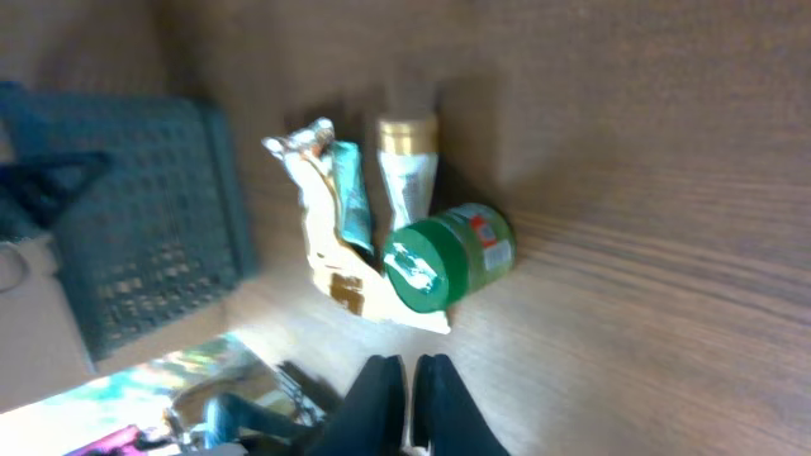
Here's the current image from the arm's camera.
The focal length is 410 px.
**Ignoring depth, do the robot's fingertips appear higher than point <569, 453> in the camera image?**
Yes.

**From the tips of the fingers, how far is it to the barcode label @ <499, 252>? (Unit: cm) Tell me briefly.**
About 22.2 cm.

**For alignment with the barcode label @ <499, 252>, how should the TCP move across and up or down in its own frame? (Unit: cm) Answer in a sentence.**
You'd move 7.1 cm to the right and 7.3 cm down.

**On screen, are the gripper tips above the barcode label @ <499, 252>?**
No.

